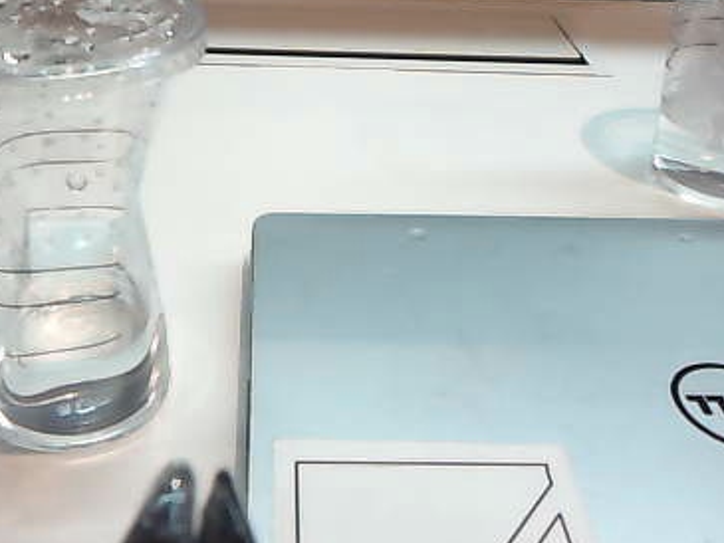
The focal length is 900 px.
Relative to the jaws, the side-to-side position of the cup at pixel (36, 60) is 56 mm to the left.
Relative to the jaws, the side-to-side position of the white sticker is 37 mm to the right.
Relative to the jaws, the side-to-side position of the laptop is 159 mm to the right.
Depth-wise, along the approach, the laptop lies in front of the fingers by 181 mm.
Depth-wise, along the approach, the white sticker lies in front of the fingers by 110 mm.
